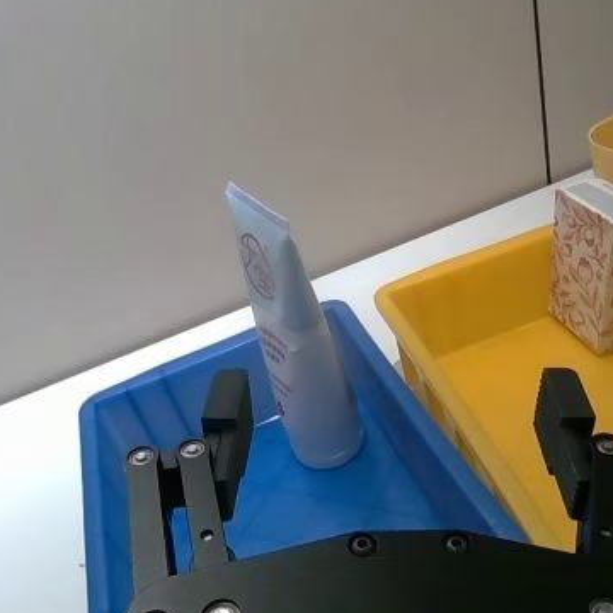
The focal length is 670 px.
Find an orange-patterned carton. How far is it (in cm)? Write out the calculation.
Position in the image: (607, 230)
Opposite edges: (598, 351), (610, 185)
Size in the image = √((610 − 598)² + (351 − 185)²) = 166 px
Real size ≈ 9.9 cm
Distance from the camera = focal length × real size / size in the image = 670 × 9.9 / 166 = 40.0 cm
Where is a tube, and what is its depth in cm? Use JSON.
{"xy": [315, 406], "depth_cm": 33.8}
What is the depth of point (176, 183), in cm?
47.1
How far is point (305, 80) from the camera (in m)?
0.48
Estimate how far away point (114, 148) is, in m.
0.44
